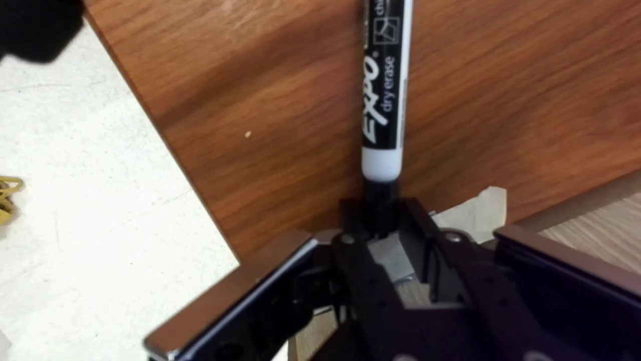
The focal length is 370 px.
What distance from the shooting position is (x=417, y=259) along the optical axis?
0.130 m

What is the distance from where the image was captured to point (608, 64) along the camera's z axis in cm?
15.7

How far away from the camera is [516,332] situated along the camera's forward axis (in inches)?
2.96

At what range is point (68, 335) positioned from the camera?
40.97 inches

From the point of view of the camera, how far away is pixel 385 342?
0.238 ft

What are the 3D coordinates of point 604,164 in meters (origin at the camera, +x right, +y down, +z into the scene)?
(0.132, -0.008, 0.171)

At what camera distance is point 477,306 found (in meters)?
0.086

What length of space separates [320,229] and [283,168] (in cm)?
3.5

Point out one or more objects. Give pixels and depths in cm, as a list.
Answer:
- marker (384, 95): 14.1 cm

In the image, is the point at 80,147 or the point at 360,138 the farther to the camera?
the point at 80,147

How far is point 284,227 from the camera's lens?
179 mm

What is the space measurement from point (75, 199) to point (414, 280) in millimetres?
1021

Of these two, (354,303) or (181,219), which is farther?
(181,219)

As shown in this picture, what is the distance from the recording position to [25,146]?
879 mm

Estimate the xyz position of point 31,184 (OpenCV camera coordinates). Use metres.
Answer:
(-0.714, 0.007, 0.906)

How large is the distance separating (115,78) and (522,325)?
0.956 metres

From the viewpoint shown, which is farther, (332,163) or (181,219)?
(181,219)

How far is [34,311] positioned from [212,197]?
1.167m
